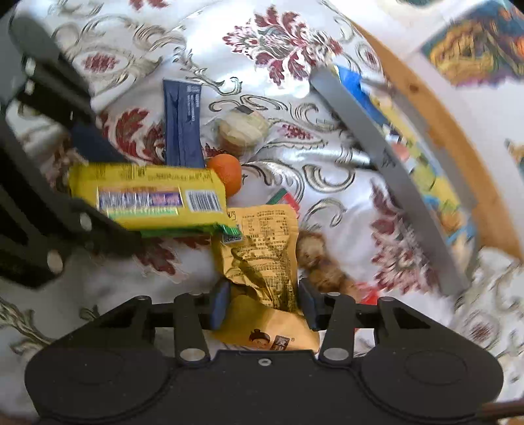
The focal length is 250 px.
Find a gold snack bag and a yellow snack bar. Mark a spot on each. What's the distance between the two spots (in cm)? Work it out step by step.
Gold snack bag: pixel (259, 260), depth ≈ 13.8 cm
Yellow snack bar: pixel (151, 199), depth ≈ 13.0 cm
Gap across the image ≈ 7.1 cm
Depth gap = 13.8 - 13.0 = 0.8 cm
Straight-line distance = sqrt(gap across the image^2 + depth gap^2) = sqrt(7.1^2 + 0.8^2) = 7.1 cm
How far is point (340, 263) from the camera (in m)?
0.219
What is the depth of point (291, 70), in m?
0.298
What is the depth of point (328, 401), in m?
0.040
